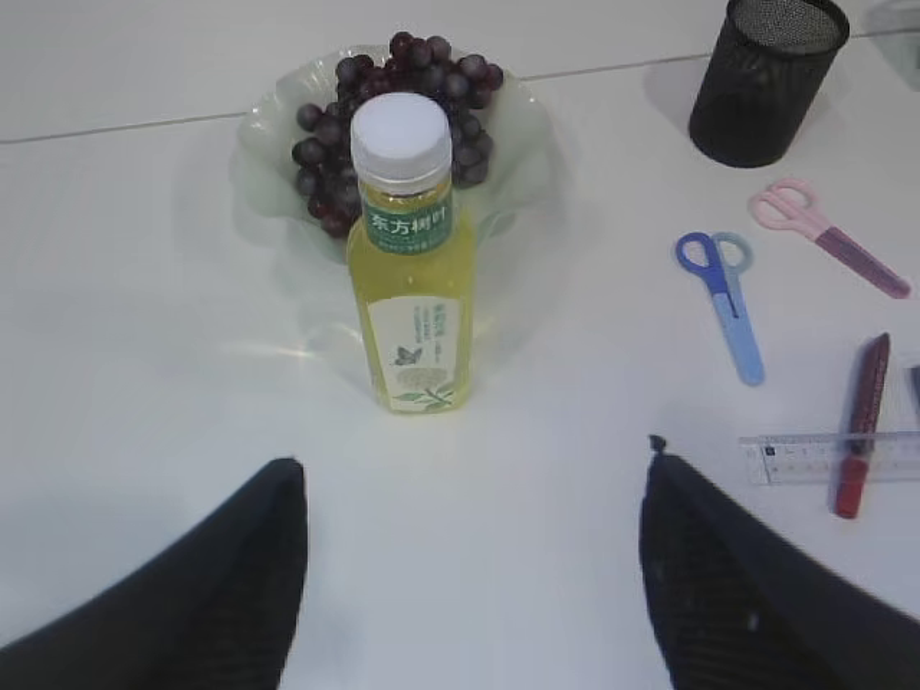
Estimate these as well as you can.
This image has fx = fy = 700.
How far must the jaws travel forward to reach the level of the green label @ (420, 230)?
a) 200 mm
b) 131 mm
a
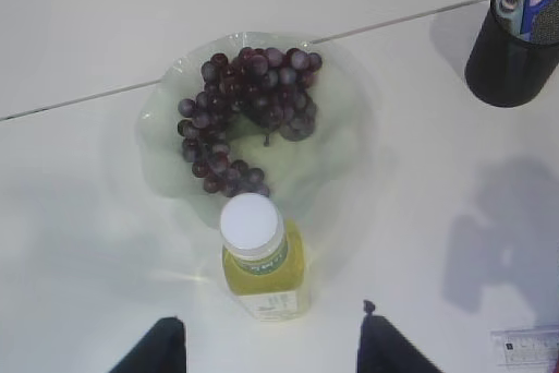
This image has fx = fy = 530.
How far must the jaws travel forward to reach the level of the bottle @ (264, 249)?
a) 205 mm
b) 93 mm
a
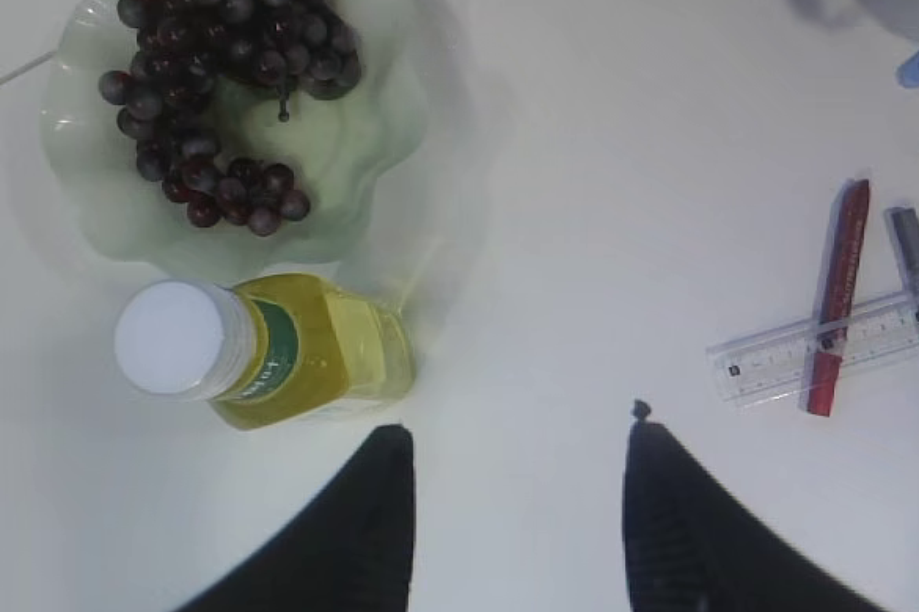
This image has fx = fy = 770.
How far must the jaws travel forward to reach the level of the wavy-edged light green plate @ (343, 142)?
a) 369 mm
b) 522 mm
a
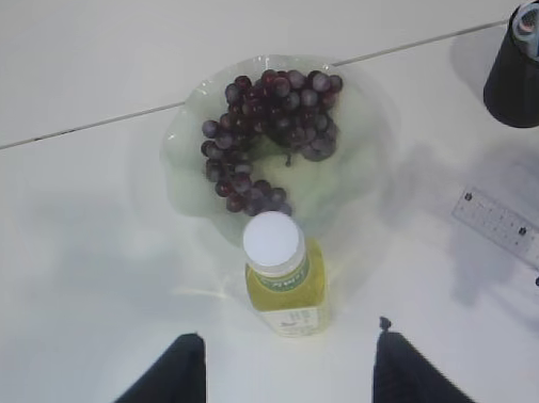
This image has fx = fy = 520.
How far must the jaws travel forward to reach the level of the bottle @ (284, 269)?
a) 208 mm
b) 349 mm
a
